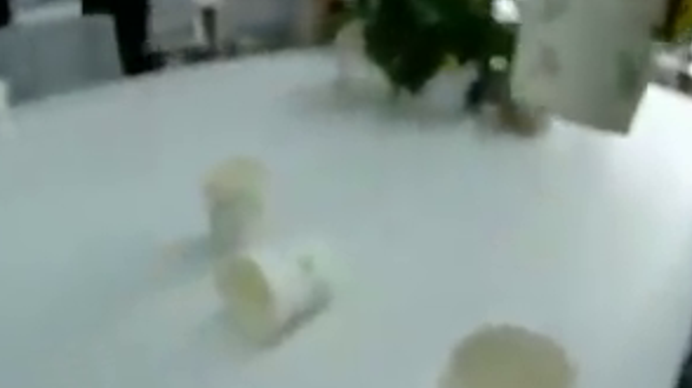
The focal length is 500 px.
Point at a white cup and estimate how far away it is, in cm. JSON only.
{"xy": [274, 288], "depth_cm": 45.1}
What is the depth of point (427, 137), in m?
1.04
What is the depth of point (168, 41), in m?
3.53
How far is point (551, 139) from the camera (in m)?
1.12
